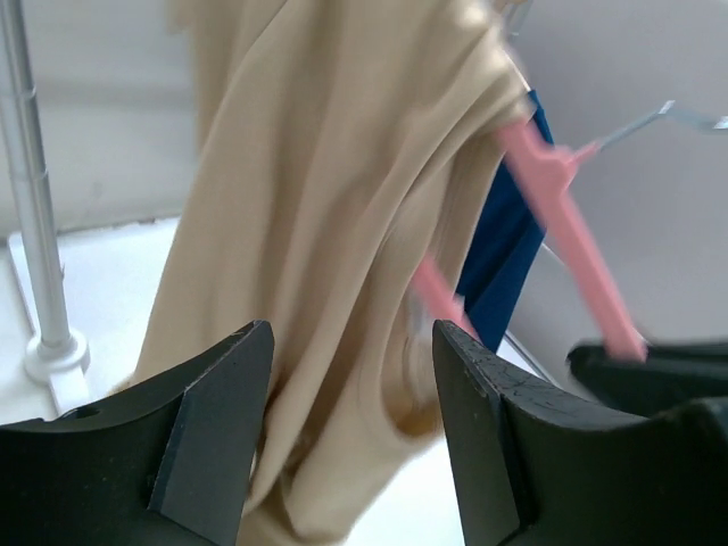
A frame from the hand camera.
**Which is nearest the camera out of the point at (x=60, y=74) and the point at (x=296, y=185)?
a) the point at (x=60, y=74)
b) the point at (x=296, y=185)**
b)

**How far are the point at (x=296, y=185) and the point at (x=1, y=255) from each other?
a) 37 cm
b) 55 cm**
b)

**Find out if the point at (x=524, y=307) is farther than 100 cm from the camera
a) Yes
b) No**
b)

